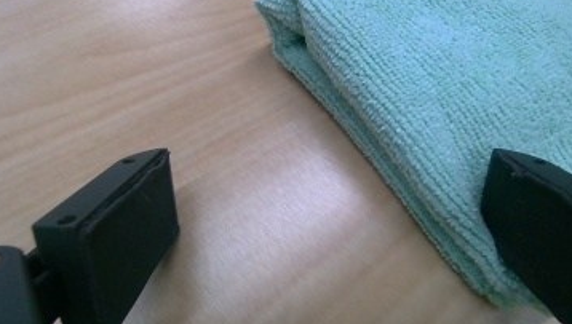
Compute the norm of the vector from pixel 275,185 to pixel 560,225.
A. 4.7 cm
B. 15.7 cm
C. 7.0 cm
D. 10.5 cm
C.

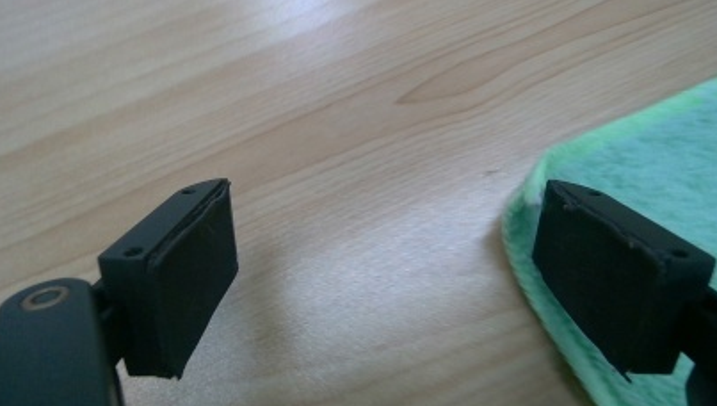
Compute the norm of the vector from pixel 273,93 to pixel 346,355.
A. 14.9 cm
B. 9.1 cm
B.

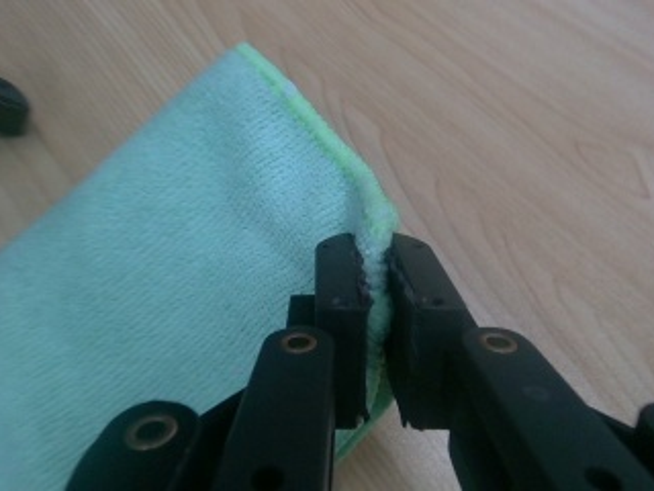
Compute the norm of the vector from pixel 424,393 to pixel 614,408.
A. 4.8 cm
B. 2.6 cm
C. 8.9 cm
C.

